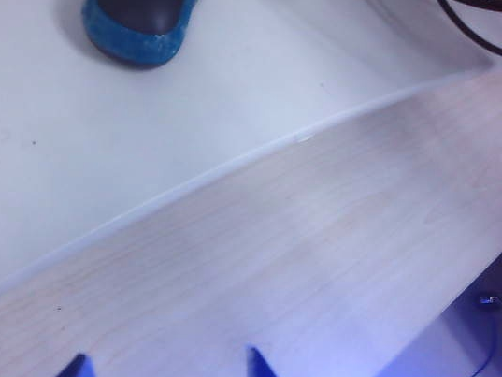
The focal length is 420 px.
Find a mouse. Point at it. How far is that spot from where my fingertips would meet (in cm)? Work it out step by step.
Where the fingertips would meet: pixel (169, 363), depth ≈ 9.5 cm
Mouse: pixel (137, 8), depth ≈ 21.6 cm
Ahead = object depth - fingertip depth = 21.6 - 9.5 = 12.1 cm
Right of the fingertips ≈ -2.8 cm
Down from the fingertips ≈ -13.1 cm
Total distance = √(ahead² + right² + down²) = √(12.1² + (-2.8)² + (-13.1)²) = 18.1 cm
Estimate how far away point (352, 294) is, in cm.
29.4
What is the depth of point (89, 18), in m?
0.220
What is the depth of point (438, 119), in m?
0.399
